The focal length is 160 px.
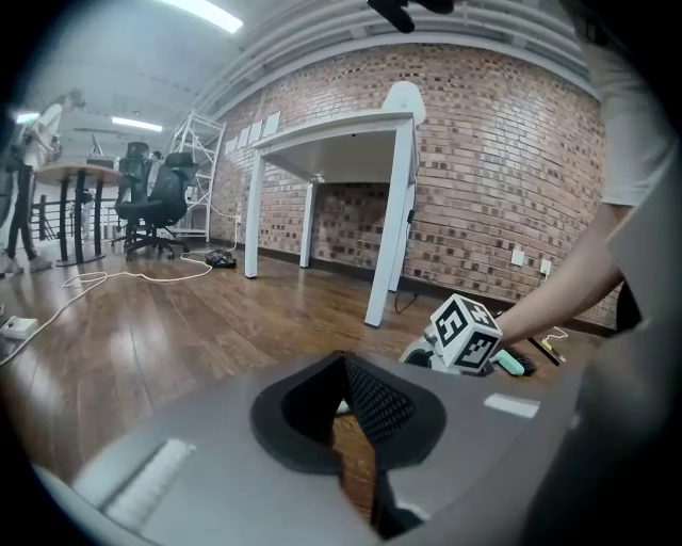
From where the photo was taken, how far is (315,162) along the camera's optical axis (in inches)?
31.75

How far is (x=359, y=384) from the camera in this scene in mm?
83

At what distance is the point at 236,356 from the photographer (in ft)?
1.017

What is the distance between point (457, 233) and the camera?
2.802 feet

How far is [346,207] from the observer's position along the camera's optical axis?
113.1cm

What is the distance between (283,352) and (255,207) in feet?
2.478

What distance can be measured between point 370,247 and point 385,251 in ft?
2.064

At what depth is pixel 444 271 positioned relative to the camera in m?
0.919

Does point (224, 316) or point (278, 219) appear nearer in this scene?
point (224, 316)

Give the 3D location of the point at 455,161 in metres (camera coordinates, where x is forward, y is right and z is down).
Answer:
(0.778, 0.742, -0.711)

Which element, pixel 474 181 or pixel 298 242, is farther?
pixel 298 242

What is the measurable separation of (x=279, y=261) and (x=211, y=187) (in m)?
1.934

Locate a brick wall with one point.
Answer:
(480, 161)

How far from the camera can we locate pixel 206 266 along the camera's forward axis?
93.5 centimetres

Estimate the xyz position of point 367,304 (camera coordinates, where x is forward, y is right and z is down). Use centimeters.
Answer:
(73.5, 12.6, 15.2)

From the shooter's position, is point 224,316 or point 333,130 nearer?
point 224,316

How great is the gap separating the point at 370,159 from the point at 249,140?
183.7 cm

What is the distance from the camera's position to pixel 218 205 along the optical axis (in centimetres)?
187.7
